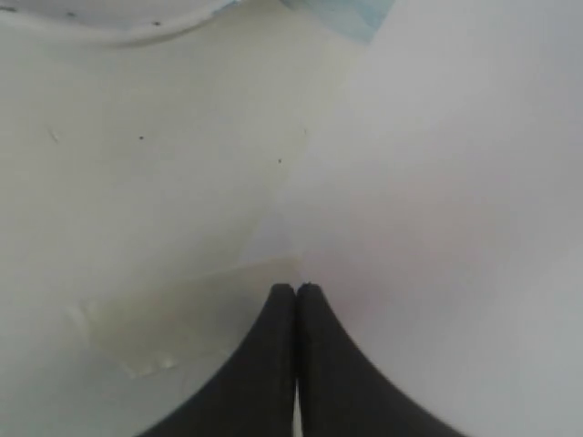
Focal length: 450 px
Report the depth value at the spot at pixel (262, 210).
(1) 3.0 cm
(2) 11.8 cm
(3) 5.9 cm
2

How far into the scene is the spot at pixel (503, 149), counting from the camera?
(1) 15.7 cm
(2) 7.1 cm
1

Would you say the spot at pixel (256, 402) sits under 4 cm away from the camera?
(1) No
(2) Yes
1

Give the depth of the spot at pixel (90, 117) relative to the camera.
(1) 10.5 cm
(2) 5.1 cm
1

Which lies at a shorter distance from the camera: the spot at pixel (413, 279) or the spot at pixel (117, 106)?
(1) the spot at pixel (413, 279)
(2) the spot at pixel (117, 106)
2

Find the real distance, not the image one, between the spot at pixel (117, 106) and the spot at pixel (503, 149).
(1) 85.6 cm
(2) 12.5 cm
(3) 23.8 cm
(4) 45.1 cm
2

